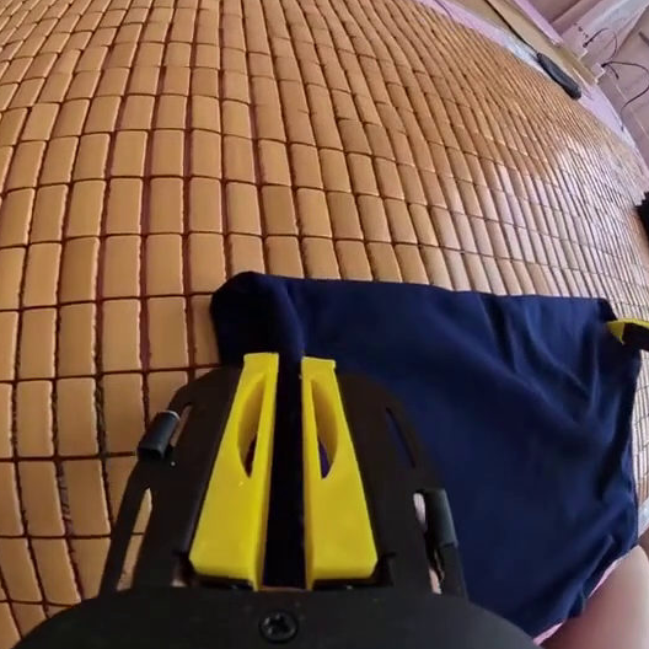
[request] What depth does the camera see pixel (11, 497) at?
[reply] About 4.6 inches
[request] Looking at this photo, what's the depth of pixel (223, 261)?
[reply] About 7.9 inches
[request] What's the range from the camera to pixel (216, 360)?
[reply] About 7.1 inches
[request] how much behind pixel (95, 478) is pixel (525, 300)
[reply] About 6.6 inches
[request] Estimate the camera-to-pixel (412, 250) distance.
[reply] About 10.5 inches
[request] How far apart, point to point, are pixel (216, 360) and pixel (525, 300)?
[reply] About 11.3 inches
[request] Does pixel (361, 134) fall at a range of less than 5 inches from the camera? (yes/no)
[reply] No
